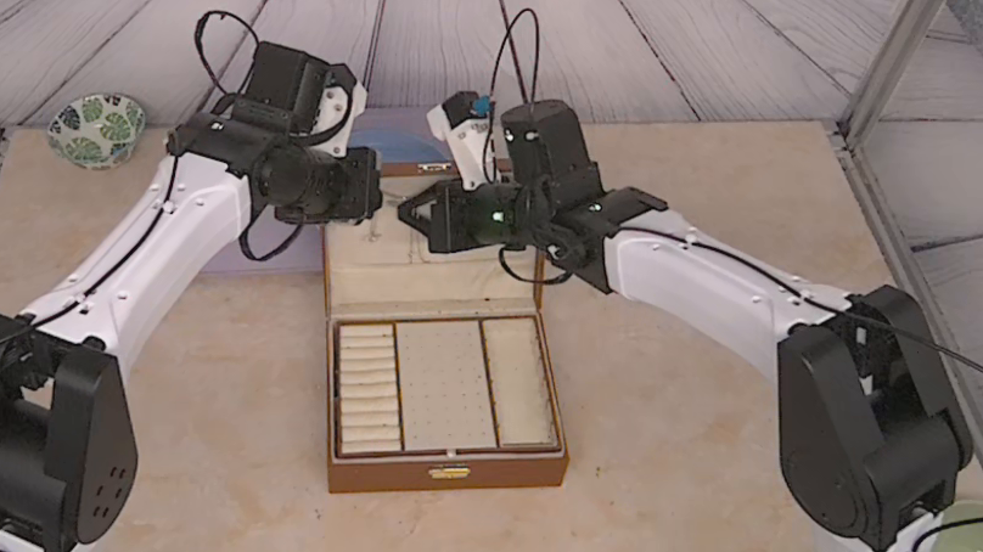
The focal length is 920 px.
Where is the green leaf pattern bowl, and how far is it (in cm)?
(95, 129), 121.8 cm
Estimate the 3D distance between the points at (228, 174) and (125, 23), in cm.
58.7
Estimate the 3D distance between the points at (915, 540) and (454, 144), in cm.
47.1
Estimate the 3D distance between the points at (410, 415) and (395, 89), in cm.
48.0
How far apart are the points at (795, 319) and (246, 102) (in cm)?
41.9
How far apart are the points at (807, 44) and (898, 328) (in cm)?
73.3
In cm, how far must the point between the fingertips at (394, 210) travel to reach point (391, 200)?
1.2
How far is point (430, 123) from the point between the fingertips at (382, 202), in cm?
9.5
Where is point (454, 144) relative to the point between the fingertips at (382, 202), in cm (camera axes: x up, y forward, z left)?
5.5, -4.9, -6.7
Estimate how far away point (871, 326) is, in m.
0.564
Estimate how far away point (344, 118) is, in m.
0.775
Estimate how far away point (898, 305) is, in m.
0.544
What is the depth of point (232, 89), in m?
1.224
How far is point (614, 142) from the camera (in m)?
1.232
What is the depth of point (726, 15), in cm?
113.6
